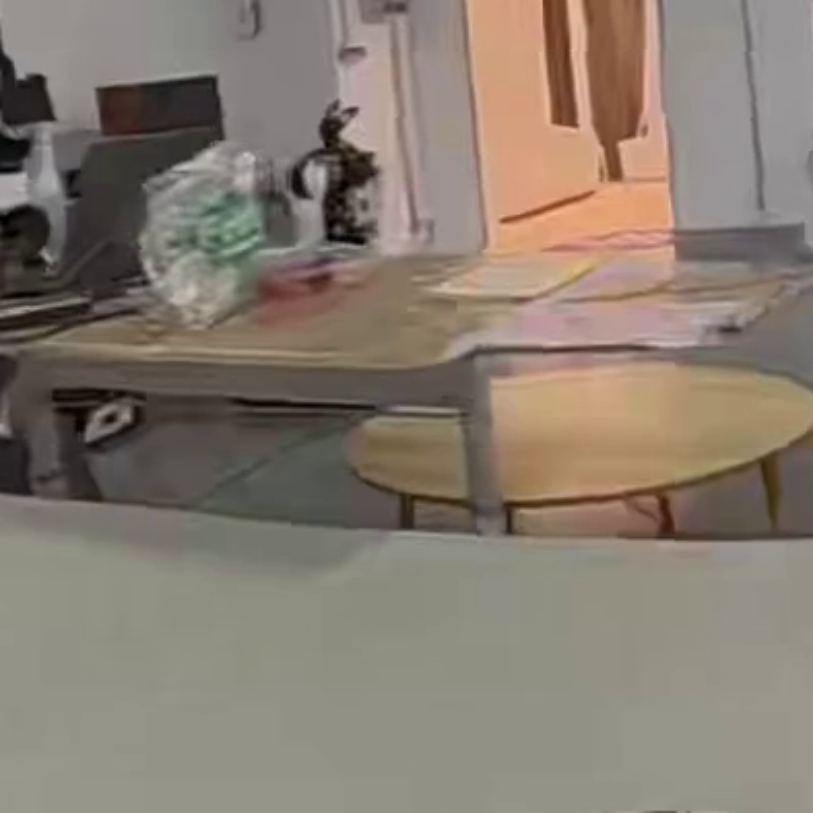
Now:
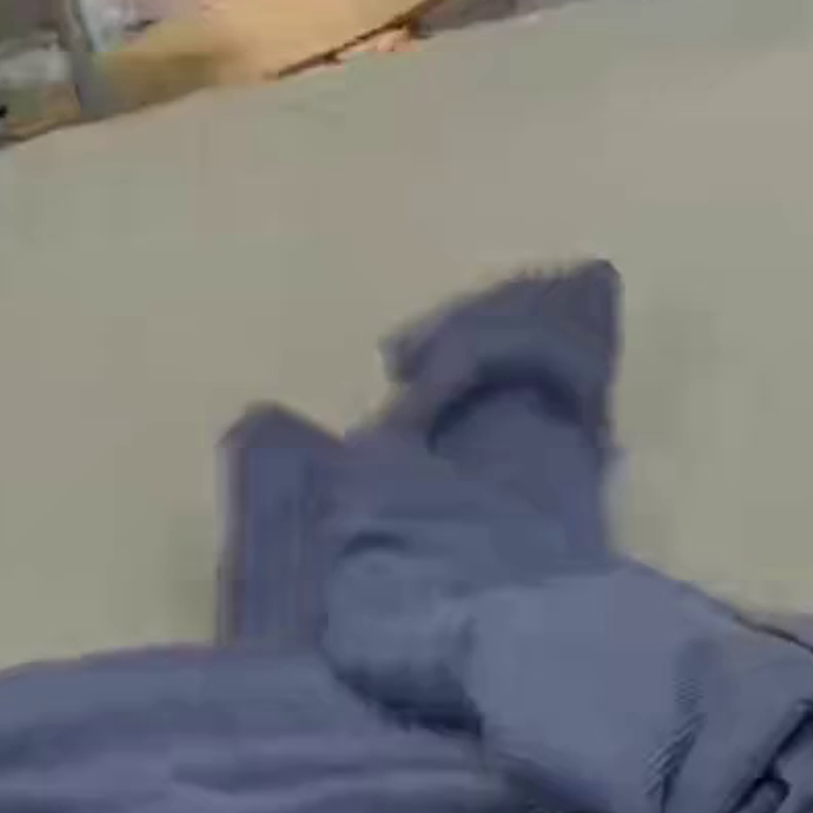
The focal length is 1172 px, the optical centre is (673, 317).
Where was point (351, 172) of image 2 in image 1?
out of view
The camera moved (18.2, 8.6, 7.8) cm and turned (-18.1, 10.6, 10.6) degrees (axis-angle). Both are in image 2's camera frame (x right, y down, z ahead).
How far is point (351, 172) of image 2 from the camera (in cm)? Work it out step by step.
In image 1: out of view, so can't triangulate
Depth by eye ≈ 64.7 cm
